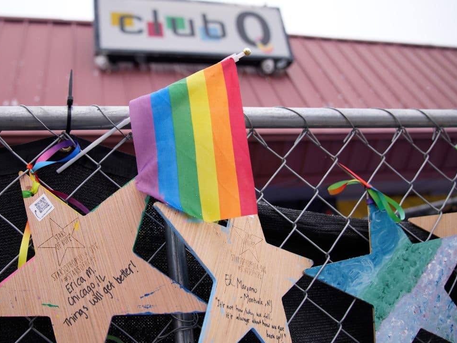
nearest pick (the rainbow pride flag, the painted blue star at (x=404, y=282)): the rainbow pride flag
